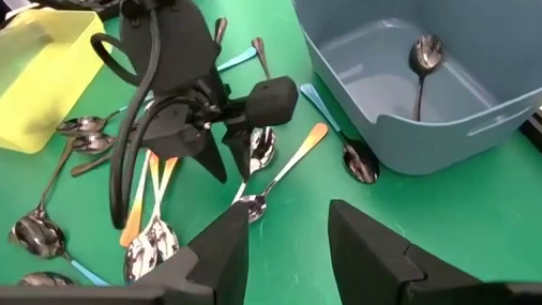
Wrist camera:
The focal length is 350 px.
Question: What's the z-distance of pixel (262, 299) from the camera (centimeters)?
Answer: 34.3

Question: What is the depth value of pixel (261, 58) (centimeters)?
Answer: 52.4

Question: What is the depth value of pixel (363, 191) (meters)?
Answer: 0.392

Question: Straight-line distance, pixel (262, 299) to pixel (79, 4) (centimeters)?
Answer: 61.3

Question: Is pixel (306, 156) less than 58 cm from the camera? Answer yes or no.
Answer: Yes

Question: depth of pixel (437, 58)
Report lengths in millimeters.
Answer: 450

